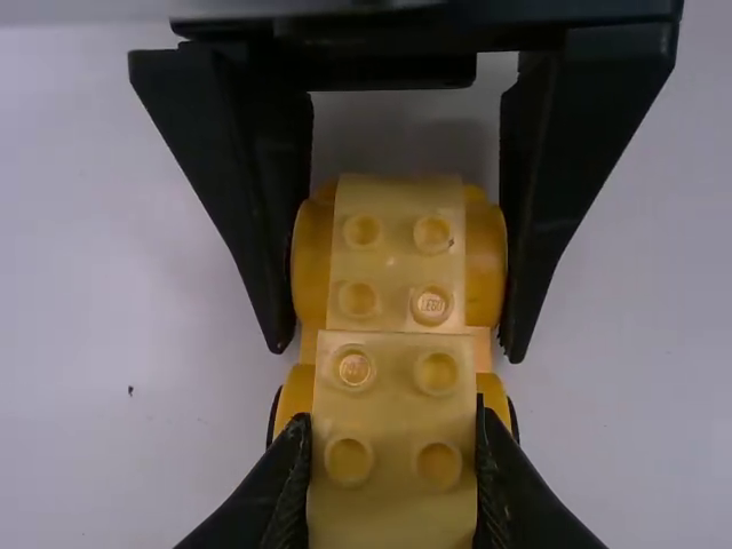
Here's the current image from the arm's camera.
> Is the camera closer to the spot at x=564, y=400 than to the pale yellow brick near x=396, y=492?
no
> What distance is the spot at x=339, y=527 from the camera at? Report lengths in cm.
5.4 cm
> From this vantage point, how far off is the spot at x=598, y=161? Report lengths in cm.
8.5 cm
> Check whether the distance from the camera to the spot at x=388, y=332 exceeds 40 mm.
yes
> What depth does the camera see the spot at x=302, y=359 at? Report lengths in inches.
4.3 in
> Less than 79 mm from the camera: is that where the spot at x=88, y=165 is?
no
